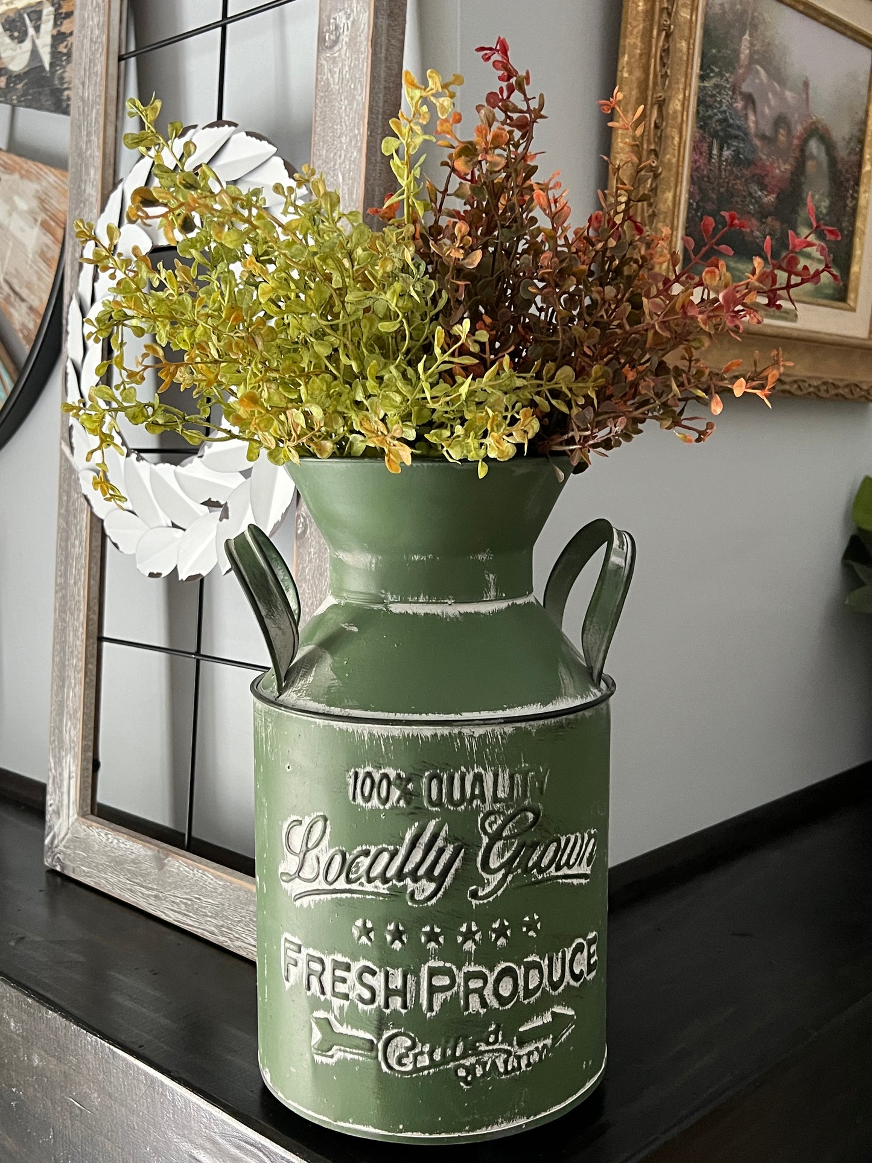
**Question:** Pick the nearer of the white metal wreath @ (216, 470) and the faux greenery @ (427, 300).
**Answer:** the faux greenery

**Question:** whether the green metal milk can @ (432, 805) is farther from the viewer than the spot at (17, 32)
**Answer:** no

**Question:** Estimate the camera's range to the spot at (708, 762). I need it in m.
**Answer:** about 1.068m

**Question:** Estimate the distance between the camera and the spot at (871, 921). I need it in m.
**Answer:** about 0.964m

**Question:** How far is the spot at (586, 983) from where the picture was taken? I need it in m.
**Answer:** about 0.751m

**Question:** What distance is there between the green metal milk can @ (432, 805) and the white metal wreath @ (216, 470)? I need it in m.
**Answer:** about 0.308m

